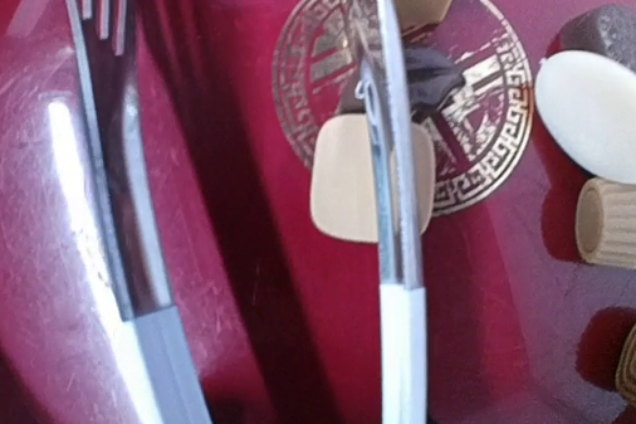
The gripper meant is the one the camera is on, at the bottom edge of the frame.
the tan chocolate seen at (341,184) offset from the gripper tips along pointing direction = 2.0 centimetres
lateral move to align with the tan chocolate seen at (341,184) = 0.9 centimetres right
required vertical fingertip shift to the tan chocolate seen at (341,184), wrist frame = 5.3 centimetres up
